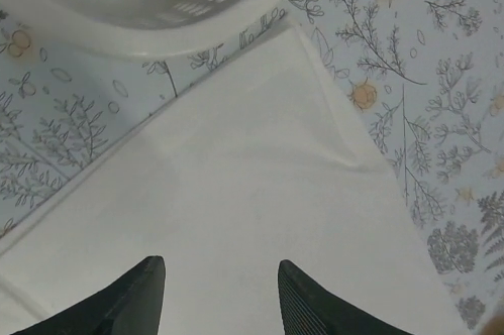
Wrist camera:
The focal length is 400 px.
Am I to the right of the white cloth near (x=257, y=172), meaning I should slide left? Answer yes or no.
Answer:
No
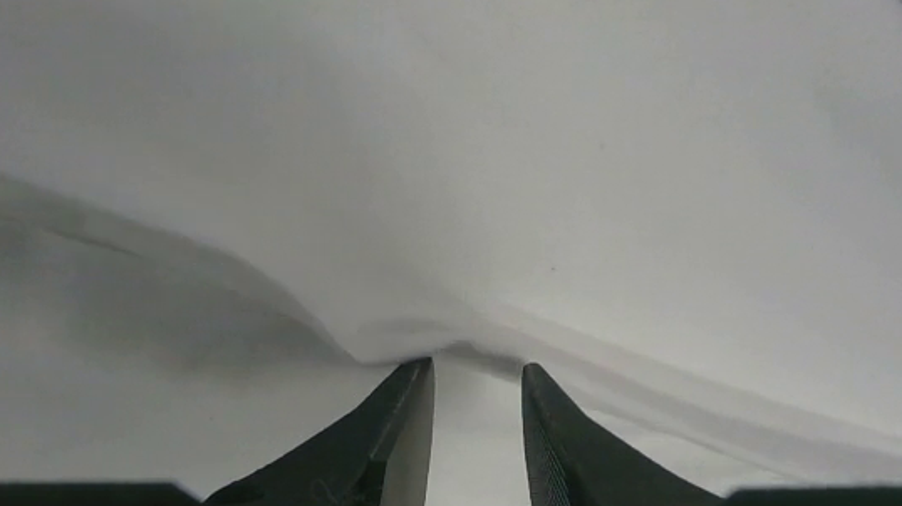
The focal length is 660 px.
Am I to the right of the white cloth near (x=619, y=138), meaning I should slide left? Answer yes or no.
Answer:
No
